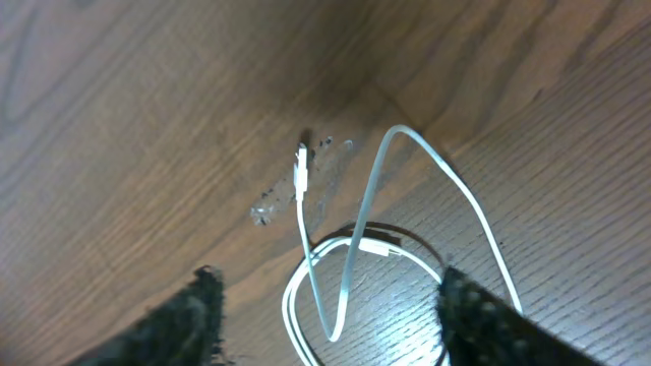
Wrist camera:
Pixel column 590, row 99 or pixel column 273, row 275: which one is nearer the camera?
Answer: pixel column 590, row 99
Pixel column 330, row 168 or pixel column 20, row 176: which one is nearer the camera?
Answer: pixel column 330, row 168
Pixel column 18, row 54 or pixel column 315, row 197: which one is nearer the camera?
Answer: pixel column 315, row 197
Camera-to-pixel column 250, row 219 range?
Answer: approx. 218 mm
